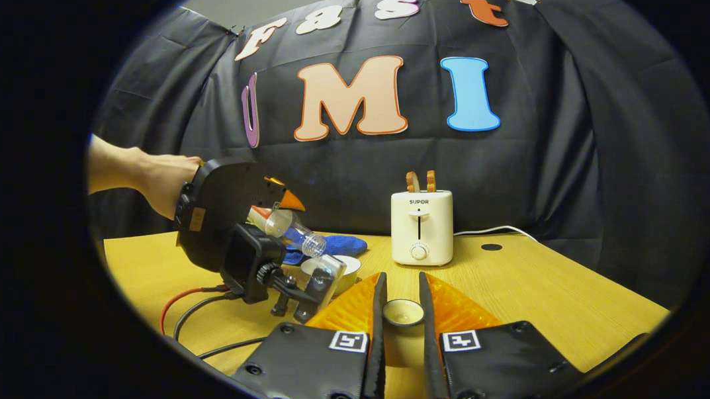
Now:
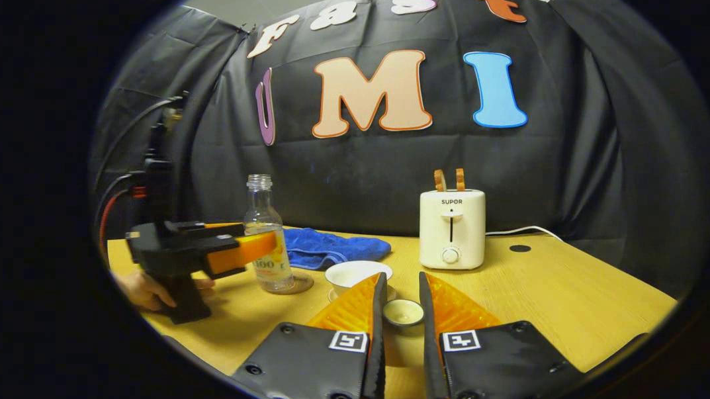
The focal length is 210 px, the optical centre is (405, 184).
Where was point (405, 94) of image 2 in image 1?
[382, 99]
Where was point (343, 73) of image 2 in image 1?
[324, 78]
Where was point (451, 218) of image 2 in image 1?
[419, 217]
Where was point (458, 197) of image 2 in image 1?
[426, 197]
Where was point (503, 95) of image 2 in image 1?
[478, 99]
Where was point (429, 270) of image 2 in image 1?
[400, 266]
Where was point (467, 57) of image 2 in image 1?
[444, 62]
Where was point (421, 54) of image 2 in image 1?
[399, 60]
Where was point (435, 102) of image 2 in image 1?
[411, 107]
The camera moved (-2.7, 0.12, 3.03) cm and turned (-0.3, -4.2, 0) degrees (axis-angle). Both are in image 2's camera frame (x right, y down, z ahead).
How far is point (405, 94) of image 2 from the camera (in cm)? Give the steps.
Match in image 1: (382, 99)
Lens distortion: too large to triangulate
Estimated depth: about 57.9 cm
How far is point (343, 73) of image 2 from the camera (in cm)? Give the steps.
Match in image 1: (324, 78)
Lens distortion: too large to triangulate
Estimated depth: about 58.5 cm
